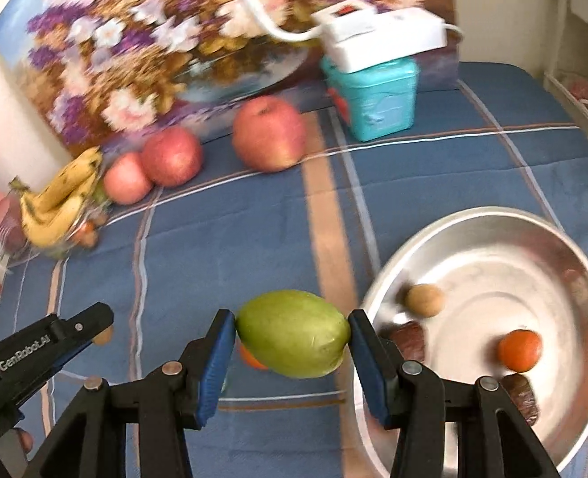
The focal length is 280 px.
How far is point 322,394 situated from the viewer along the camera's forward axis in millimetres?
174

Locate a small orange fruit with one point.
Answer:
(251, 359)

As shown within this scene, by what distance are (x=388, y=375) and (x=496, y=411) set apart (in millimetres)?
37

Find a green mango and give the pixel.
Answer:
(293, 333)

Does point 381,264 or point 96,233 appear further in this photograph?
point 96,233

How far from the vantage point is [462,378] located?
152 millimetres

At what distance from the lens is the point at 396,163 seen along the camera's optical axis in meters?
0.245

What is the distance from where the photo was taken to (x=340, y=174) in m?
0.253

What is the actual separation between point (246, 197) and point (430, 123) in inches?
8.64

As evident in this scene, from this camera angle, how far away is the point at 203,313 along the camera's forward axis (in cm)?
22.6

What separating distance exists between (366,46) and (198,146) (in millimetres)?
215

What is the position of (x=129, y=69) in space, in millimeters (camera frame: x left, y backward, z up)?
(198, -240, 208)

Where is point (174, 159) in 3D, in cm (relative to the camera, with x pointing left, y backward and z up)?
(13.4, -27.8, 9.0)

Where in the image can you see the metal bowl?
(575, 252)

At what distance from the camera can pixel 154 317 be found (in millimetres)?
238

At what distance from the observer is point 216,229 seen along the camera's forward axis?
260 mm

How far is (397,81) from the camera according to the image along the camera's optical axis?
20.6cm

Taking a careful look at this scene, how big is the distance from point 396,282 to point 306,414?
0.380 feet

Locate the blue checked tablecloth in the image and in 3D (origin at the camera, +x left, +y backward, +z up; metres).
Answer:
[245, 225], at (0.045, -0.253, 0.013)

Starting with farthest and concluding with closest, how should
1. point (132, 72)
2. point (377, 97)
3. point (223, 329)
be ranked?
1. point (132, 72)
2. point (377, 97)
3. point (223, 329)

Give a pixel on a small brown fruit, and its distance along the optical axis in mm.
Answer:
[424, 299], 170 mm

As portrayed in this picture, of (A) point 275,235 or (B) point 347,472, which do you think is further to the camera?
(A) point 275,235
